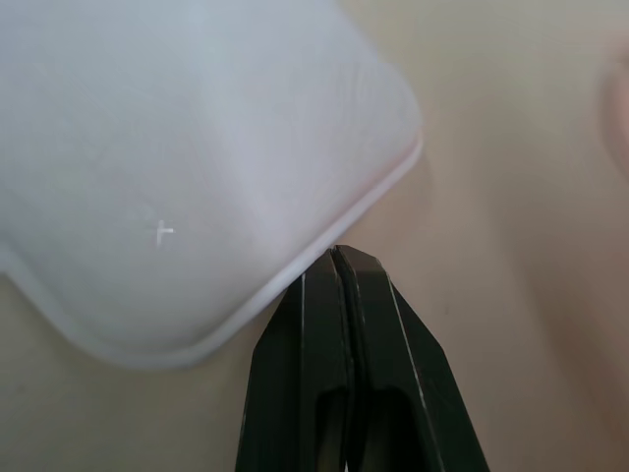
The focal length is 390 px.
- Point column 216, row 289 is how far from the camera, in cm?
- 7.4 cm
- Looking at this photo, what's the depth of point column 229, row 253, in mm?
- 77 mm
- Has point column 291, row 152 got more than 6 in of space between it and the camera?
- no
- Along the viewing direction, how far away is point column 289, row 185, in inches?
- 3.4 in
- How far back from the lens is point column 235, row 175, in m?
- 0.084 m
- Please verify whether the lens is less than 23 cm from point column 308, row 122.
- yes
